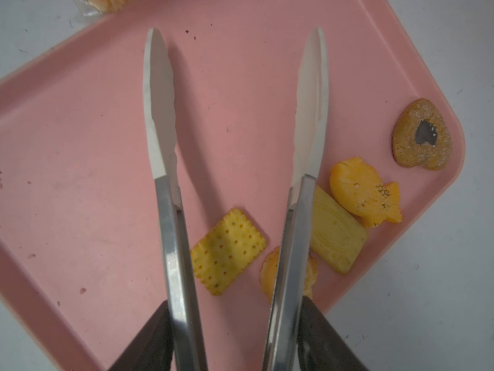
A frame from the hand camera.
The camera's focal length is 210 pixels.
Q: vertical offset of the brown heart from the tool axis in the gripper's own frame (m)? Count down as positive.
A: -0.043
Q: To get my fingers lined up with the fish, which way and how far do I move sideways (m)? Count right as positive.
A: +0.121
Q: How far the fingers are from the dotted cracker (m)?
A: 0.073
Q: From the wrist camera view, how far is the rectangular biscuit from the fingertips (m)?
A: 0.126
